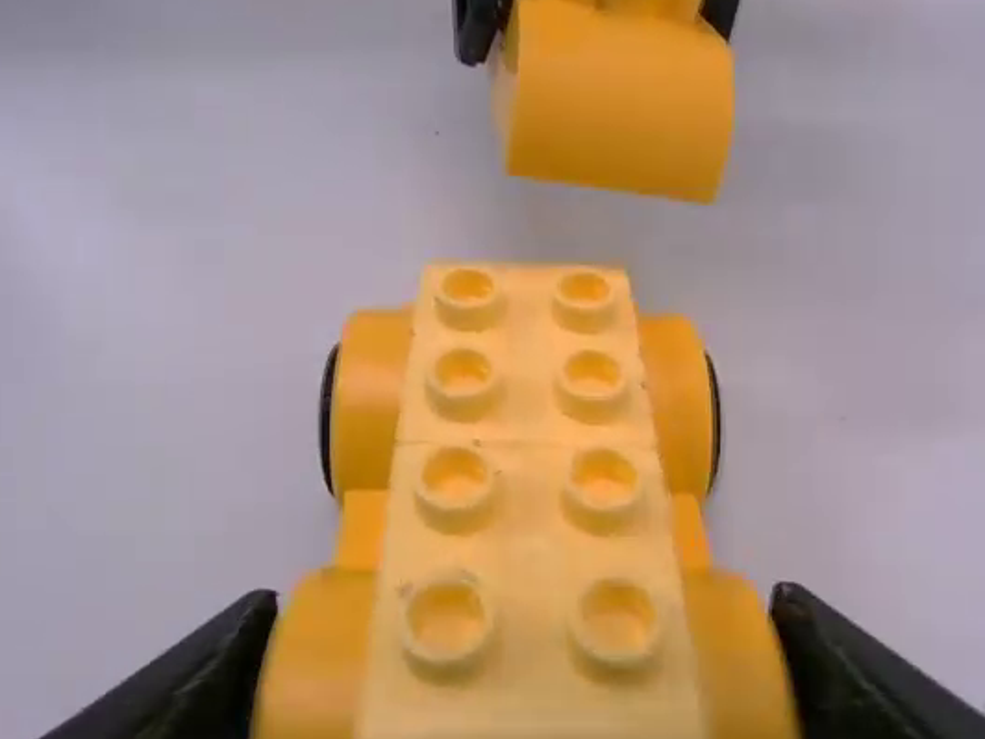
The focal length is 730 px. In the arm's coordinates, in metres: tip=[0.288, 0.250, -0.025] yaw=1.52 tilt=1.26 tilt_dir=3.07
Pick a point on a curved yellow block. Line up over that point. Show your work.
Curved yellow block: pixel (613, 95)
Going straight down, the gripper lands at: (527, 628)
Offset right in the image ≈ 0.011 m
Offset up in the image ≈ 0.057 m
Image right, in the arm's axes = (cos(yaw), sin(yaw)) = (cos(1.52), sin(1.52)) = (0.051, 0.999)
Image up, in the arm's axes = (-sin(yaw), cos(yaw)) = (-0.999, 0.051)
Move = offset right * image right + offset up * image up = 0.011 * (0.051, 0.999) + 0.057 * (-0.999, 0.051) = (-0.056, 0.014) m
Goal = tip + move = (0.288, 0.250) + (-0.056, 0.014) = (0.232, 0.264) m
Length of the move = sqrt((-0.056)^2 + 0.014^2) = 0.058 m
Already lined up (within 0.02 m)? 0.058 >= 0.02, so no
